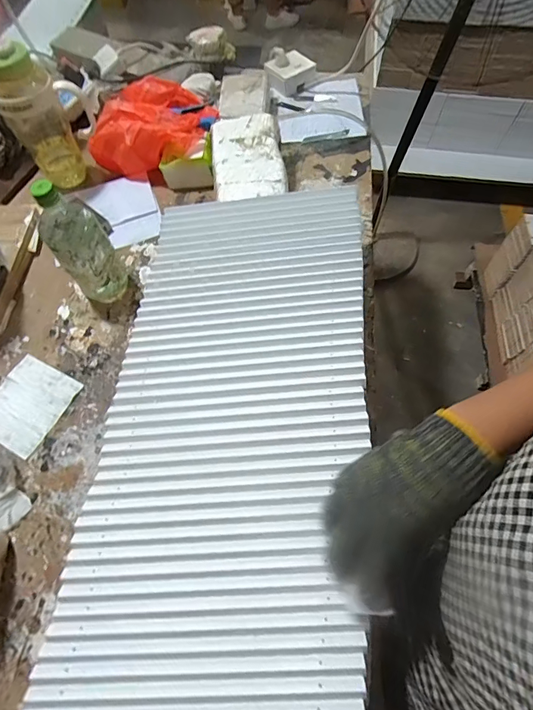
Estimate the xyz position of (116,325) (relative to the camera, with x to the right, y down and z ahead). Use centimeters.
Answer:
(-25.0, -4.9, 66.2)

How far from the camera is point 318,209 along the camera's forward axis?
23.28 inches

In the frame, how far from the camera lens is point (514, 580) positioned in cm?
22.3

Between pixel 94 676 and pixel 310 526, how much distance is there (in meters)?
0.232

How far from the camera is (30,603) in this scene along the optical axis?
0.480 meters

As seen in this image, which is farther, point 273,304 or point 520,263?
point 520,263

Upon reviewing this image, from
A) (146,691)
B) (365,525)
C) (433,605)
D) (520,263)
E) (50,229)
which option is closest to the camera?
(365,525)

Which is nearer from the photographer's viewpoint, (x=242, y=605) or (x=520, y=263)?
(x=242, y=605)

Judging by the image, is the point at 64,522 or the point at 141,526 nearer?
the point at 141,526

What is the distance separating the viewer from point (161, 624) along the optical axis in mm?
369

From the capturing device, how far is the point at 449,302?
4.998 ft

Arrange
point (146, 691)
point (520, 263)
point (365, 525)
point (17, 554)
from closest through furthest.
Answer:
1. point (365, 525)
2. point (146, 691)
3. point (17, 554)
4. point (520, 263)

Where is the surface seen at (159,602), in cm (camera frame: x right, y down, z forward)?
(-10.2, 23.6, 37.8)

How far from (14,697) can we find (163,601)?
23.8 centimetres

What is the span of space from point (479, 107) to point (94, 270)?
1.735 metres

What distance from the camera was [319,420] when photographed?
0.439m

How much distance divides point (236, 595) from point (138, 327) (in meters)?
0.335

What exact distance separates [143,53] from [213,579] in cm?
109.2

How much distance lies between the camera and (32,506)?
20.96 inches

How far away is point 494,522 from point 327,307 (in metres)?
0.314

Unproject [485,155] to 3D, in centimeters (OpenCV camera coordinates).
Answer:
(96.1, -88.0, 174.7)

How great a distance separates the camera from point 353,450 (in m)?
0.419

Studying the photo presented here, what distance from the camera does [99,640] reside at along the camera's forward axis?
0.367 meters
